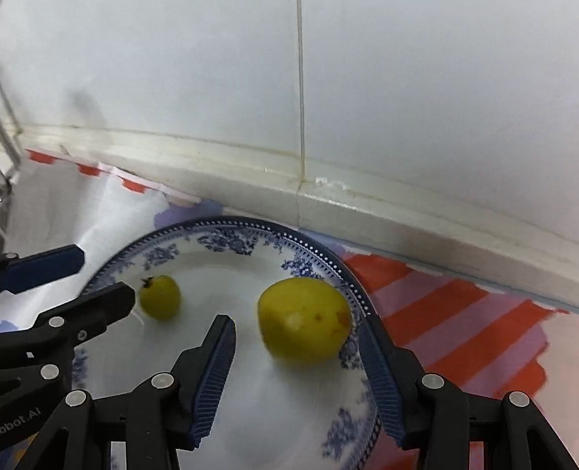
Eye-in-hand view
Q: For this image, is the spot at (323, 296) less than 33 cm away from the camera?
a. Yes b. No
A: a. Yes
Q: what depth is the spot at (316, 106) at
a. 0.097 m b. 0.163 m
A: b. 0.163 m
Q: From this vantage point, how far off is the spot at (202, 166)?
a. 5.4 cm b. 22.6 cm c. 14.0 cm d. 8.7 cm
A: b. 22.6 cm
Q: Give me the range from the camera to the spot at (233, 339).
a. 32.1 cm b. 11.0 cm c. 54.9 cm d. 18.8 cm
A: b. 11.0 cm
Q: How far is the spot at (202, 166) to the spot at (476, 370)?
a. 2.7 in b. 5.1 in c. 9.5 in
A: c. 9.5 in
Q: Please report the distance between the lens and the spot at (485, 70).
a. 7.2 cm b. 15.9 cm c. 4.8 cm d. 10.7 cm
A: d. 10.7 cm
